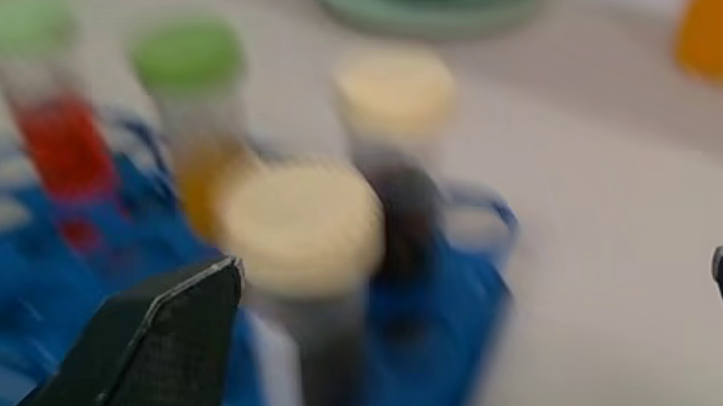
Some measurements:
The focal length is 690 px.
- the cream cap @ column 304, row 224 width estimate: 35mm.
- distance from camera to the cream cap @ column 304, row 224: 145mm.
